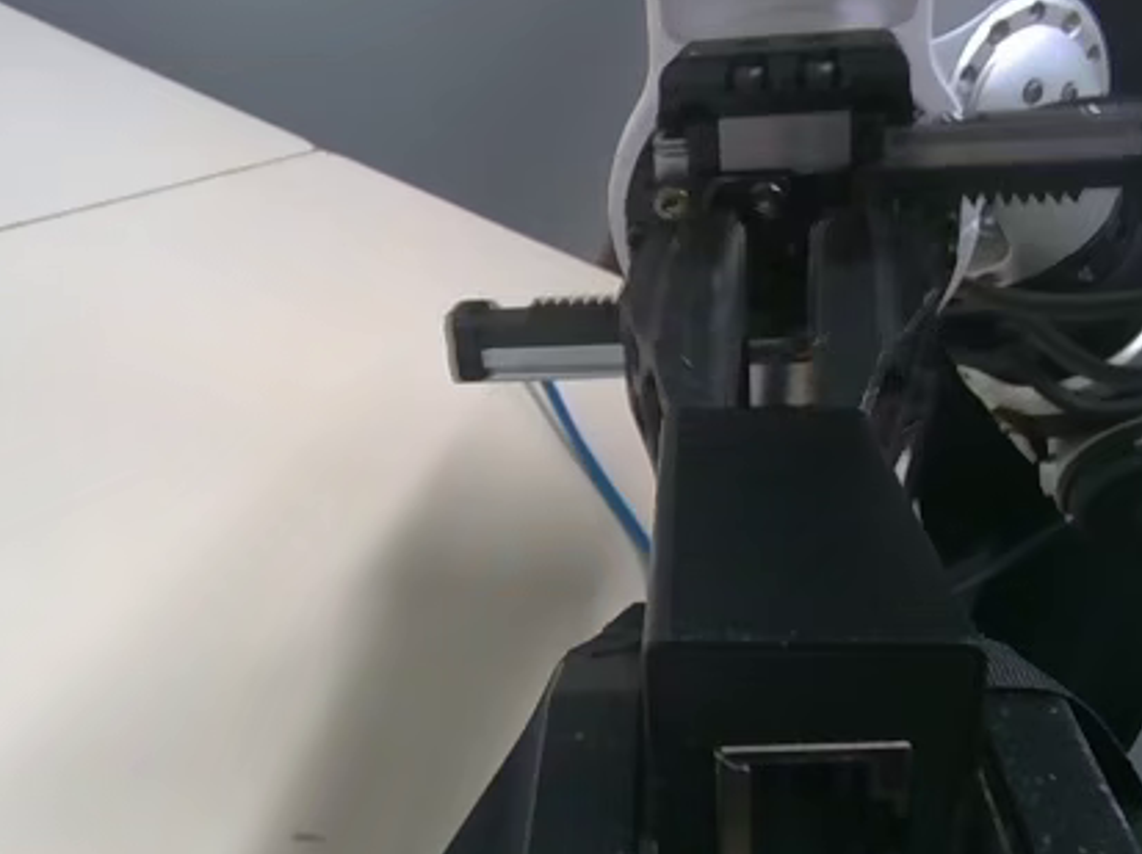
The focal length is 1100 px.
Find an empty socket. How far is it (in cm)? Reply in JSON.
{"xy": [817, 838], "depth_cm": 6.7}
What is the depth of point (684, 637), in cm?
6.4
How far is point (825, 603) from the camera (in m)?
0.07
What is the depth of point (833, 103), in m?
0.16
